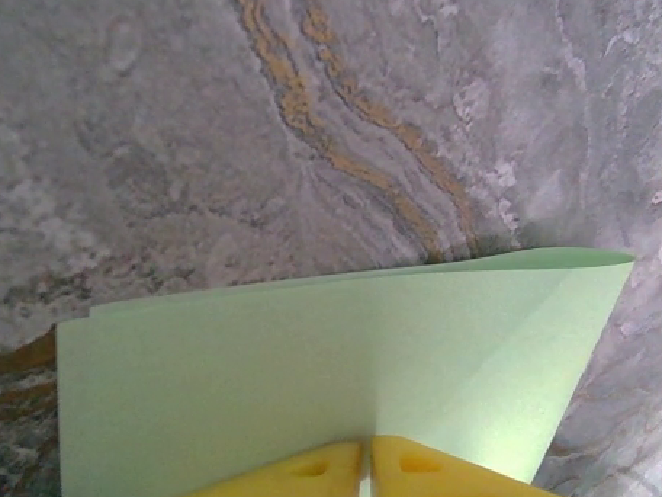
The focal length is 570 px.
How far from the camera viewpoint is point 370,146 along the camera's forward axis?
0.068 m

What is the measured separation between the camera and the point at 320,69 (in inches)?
2.37

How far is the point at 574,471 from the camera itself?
0.162 meters

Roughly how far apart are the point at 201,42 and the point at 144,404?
0.127 feet

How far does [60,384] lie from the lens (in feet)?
0.186

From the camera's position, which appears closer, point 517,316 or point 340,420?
point 340,420

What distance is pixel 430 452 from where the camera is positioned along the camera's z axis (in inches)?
3.19

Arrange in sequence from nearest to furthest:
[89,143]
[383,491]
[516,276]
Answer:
1. [89,143]
2. [383,491]
3. [516,276]

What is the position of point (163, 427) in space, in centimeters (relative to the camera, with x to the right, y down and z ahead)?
(-1.9, 2.1, 6.6)

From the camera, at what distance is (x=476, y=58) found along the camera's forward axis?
7.3cm

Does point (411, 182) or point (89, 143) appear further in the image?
point (411, 182)

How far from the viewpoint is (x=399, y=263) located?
80 millimetres

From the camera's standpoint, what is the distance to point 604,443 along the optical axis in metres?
0.169

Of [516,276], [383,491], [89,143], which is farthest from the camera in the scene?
[516,276]

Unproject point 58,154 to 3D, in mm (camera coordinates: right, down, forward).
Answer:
(-23, -8, 48)

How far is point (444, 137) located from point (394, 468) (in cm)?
4.5

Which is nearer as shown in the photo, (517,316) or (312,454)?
(312,454)

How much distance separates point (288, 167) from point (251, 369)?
0.026m

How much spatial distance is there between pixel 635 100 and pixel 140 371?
0.308 ft

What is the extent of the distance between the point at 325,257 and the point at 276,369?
0.016 meters

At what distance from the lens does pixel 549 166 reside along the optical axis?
0.093 m

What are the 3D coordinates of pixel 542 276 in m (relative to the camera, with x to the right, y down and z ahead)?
(0.040, 0.005, 0.105)

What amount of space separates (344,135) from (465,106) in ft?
0.065
